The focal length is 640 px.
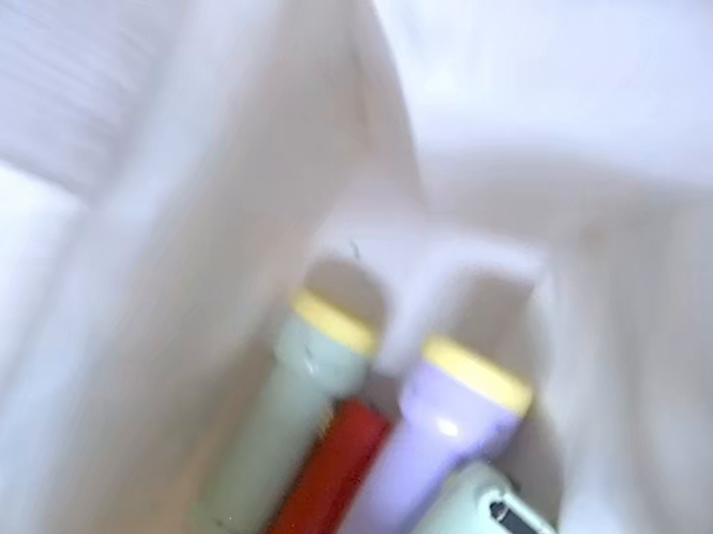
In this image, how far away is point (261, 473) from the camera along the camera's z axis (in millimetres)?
284

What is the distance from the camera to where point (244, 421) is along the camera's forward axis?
29.1cm

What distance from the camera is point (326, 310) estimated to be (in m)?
0.283

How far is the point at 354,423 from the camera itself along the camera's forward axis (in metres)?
0.289

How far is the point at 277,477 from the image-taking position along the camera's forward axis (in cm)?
28.6

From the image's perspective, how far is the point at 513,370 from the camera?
0.282 m

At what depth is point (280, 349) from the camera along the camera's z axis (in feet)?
0.940

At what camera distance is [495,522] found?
0.707 feet
